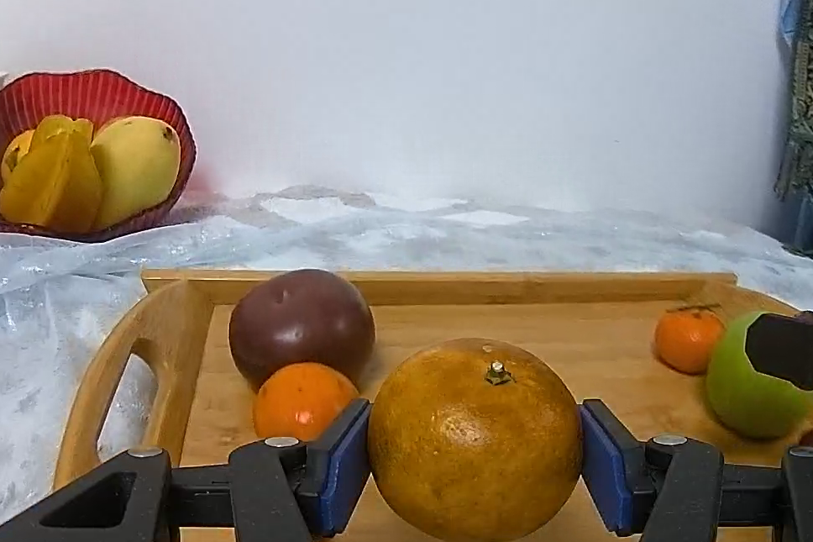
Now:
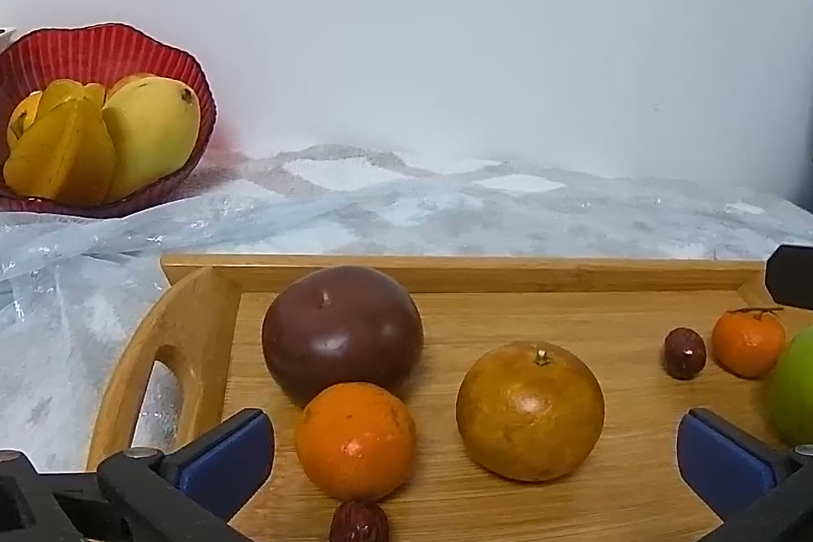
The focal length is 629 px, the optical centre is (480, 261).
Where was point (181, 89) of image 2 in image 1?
[163, 127]
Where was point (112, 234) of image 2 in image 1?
[98, 256]
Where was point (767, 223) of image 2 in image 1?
[725, 246]
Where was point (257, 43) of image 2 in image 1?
[235, 89]
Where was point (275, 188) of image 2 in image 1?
[251, 222]
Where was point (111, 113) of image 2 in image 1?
[98, 149]
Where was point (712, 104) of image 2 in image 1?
[672, 138]
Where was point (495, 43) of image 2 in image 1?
[459, 86]
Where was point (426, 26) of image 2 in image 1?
[393, 71]
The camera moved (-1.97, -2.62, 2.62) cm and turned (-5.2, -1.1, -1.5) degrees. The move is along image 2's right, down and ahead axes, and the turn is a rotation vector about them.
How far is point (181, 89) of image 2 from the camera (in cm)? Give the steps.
In image 1: (163, 127)
Lens distortion: too large to triangulate
Depth ≈ 40.3 cm
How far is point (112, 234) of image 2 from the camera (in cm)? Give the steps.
In image 1: (98, 256)
Lens distortion: too large to triangulate
Depth ≈ 32.6 cm
